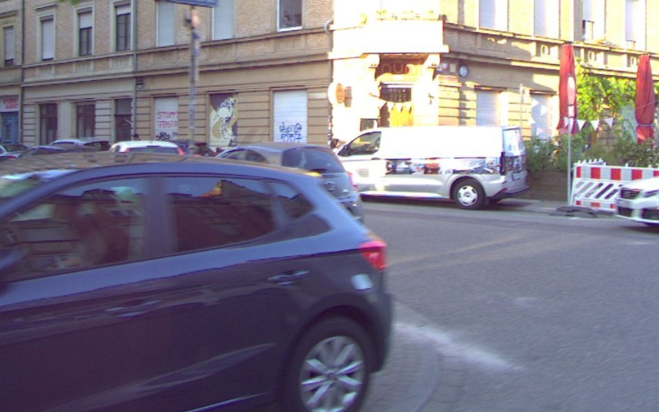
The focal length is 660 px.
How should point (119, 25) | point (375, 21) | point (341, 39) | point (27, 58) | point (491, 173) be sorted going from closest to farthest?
point (491, 173) < point (375, 21) < point (341, 39) < point (119, 25) < point (27, 58)

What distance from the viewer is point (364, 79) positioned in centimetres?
2124

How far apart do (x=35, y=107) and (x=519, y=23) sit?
72.6ft

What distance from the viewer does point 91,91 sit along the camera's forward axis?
27895 mm

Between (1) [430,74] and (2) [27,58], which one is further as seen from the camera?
(2) [27,58]

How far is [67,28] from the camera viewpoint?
28.5m

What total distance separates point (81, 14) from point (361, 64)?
1473cm

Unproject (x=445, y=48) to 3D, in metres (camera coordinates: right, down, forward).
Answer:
(3.63, -4.86, 21.39)

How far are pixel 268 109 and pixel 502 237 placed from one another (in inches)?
560

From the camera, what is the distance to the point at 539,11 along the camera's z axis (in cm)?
2500

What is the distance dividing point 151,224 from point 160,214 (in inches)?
3.4

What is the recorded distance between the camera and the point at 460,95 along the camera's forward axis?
2240cm

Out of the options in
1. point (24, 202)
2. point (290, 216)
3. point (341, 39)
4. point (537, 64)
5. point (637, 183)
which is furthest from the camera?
point (537, 64)

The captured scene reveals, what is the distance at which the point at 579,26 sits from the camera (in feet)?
87.1

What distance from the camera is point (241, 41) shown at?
23544 mm

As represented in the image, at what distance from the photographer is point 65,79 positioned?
28864 millimetres

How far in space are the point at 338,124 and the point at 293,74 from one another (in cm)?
246

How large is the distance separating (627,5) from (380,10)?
1394cm

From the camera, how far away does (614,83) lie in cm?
2792

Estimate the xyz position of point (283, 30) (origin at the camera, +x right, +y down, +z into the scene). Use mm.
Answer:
(-1601, -5877, 22500)

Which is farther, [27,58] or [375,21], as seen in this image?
[27,58]

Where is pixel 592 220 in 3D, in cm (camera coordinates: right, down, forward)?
(477, 20, 1308)

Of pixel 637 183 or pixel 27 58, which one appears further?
pixel 27 58
